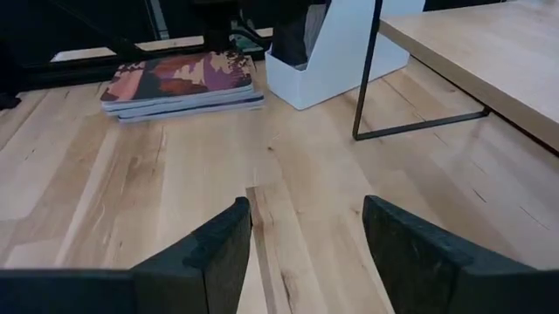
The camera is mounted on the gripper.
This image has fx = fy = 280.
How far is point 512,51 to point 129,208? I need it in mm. 364 mm
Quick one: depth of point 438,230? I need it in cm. 7.5 cm
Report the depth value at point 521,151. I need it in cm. 33.6 cm
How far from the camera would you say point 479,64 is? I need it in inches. 7.5 in
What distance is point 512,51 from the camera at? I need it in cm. 20.5 cm
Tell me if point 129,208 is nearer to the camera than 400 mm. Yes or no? yes
